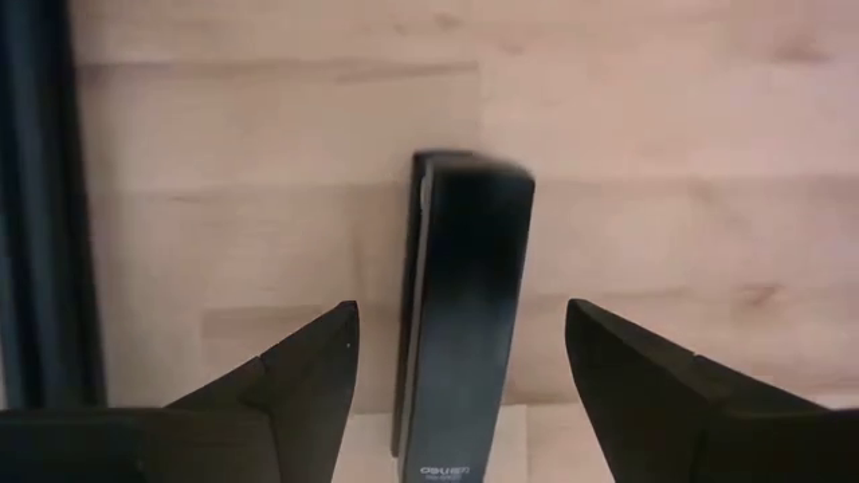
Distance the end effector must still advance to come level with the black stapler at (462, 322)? 1.1 cm
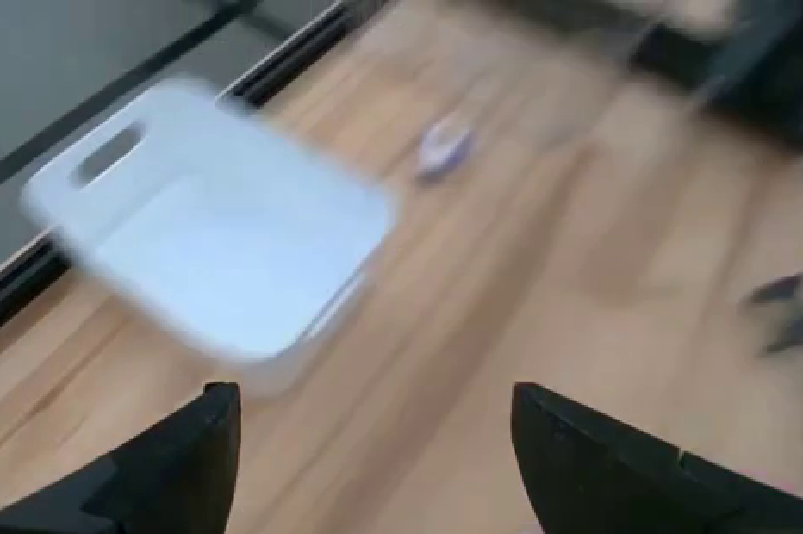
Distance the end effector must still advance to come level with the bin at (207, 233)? 31.2 cm
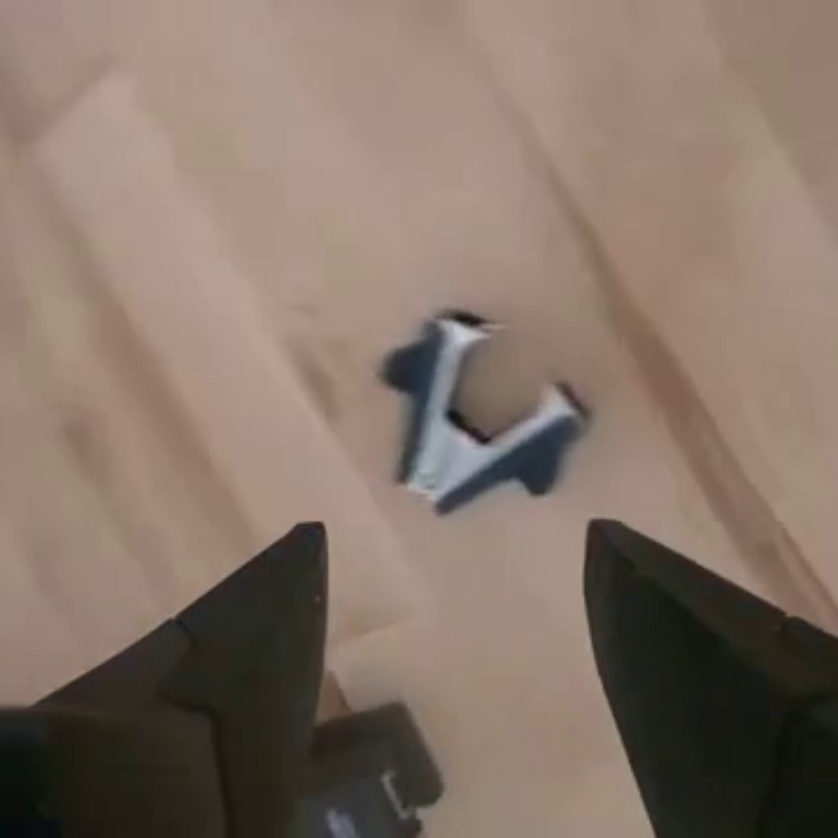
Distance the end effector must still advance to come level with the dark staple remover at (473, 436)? 9.2 cm
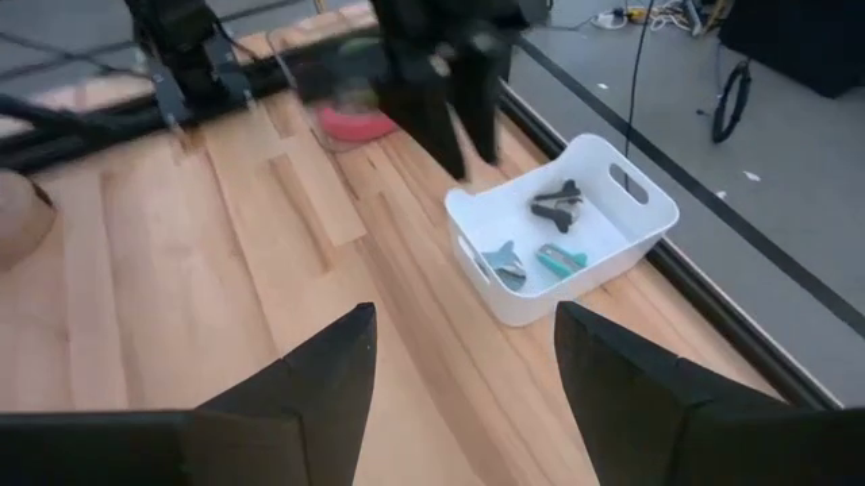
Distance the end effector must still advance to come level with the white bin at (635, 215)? 35.0 cm
